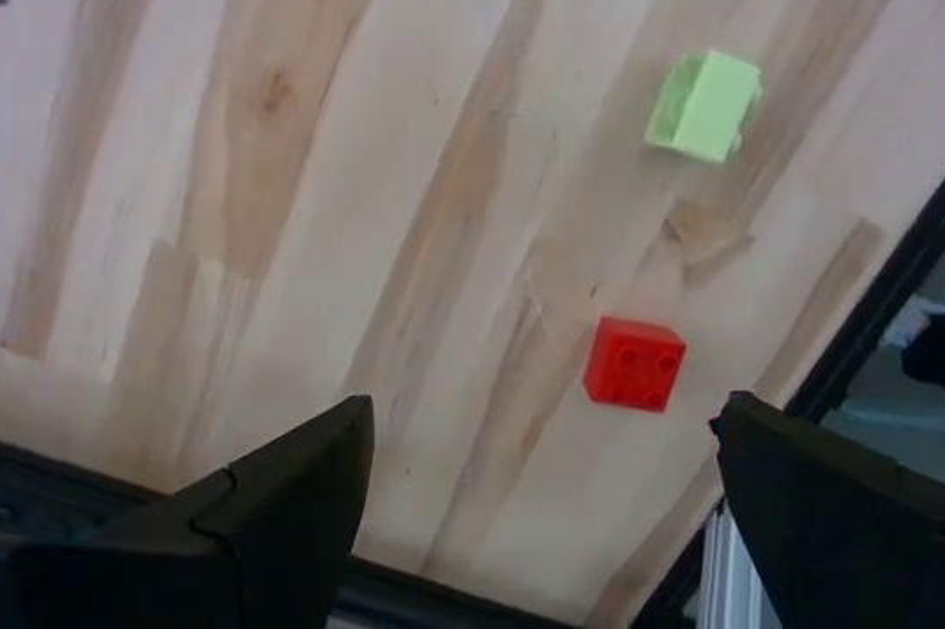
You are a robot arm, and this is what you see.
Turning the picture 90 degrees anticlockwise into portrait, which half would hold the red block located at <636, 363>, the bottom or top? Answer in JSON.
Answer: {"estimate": "top"}
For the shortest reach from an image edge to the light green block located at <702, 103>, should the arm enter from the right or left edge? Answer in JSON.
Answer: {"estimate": "right"}
